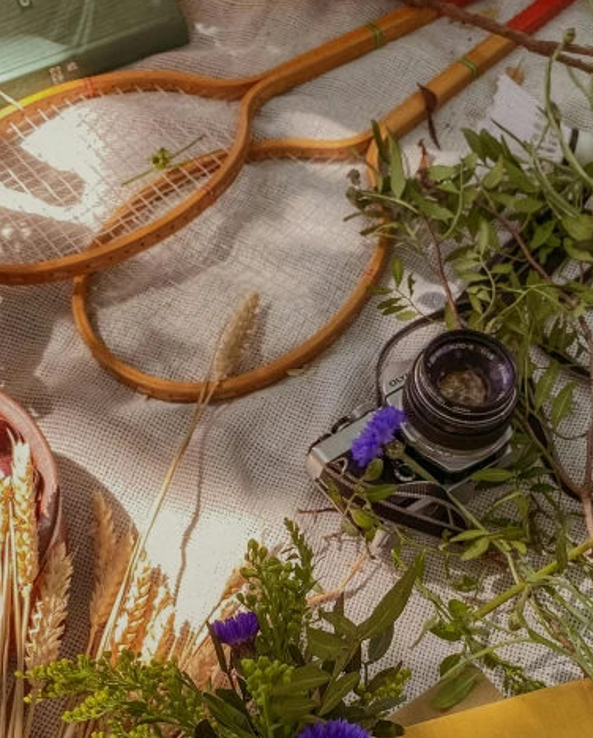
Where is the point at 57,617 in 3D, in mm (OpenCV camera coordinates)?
(-164, 170, 649)

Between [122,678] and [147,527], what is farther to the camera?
[147,527]

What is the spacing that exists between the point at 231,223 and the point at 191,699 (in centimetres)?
56

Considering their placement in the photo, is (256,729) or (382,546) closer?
(256,729)

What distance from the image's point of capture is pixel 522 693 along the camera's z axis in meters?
0.66

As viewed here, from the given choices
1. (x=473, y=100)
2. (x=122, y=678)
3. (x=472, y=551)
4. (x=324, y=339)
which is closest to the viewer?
(x=122, y=678)

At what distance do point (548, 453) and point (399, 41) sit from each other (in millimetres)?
557

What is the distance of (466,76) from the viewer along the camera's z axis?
1.05 meters

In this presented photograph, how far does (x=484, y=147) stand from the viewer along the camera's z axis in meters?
0.92

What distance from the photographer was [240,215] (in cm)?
97

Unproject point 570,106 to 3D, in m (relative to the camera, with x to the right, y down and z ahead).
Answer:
(0.31, -0.30, 1.07)

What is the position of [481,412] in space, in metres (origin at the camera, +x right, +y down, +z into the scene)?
(0.14, 0.03, 0.71)

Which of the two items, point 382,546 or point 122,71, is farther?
point 122,71

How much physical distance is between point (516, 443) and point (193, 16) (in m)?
0.66

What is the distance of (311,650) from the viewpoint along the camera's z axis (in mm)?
506

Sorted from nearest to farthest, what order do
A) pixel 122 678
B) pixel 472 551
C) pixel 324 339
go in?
pixel 122 678 → pixel 472 551 → pixel 324 339

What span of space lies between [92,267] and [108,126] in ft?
0.59

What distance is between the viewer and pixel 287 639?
0.49m

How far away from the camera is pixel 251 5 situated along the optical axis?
1124mm

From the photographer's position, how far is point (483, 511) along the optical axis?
2.73 feet

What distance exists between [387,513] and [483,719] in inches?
8.2

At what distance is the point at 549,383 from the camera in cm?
79

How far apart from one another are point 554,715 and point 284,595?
26 cm
